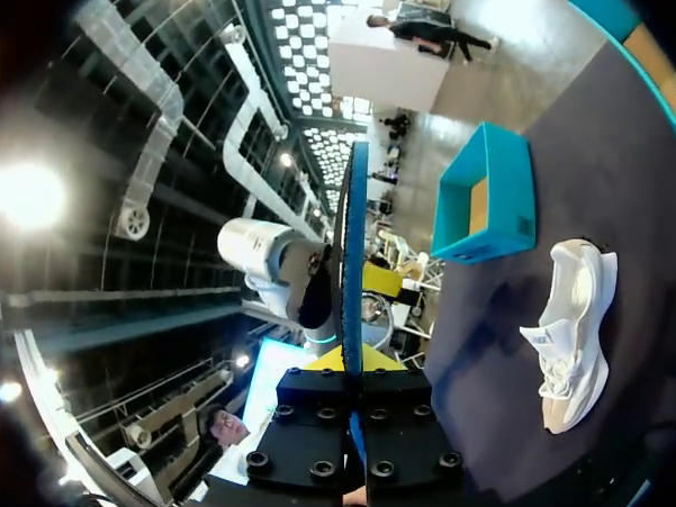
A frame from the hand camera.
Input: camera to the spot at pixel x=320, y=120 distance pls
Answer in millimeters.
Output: 7437 mm
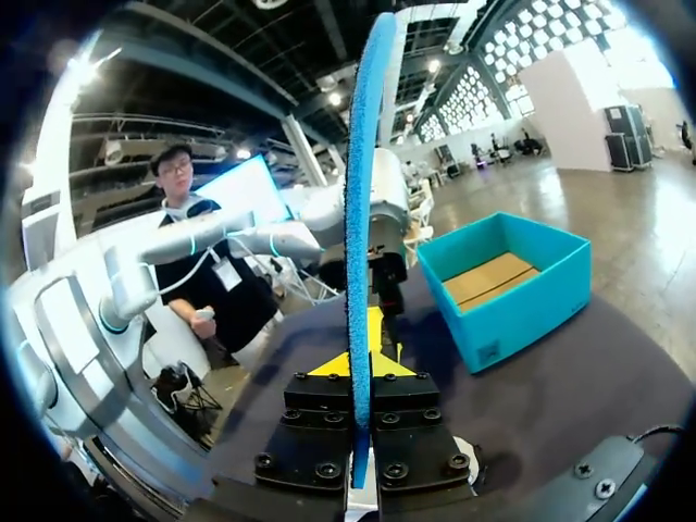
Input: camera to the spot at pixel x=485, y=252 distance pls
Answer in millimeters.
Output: 633 mm
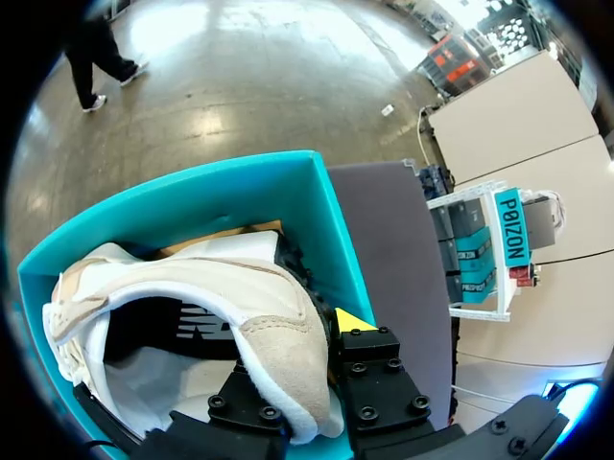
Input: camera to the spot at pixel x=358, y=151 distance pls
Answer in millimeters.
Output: 1351 mm
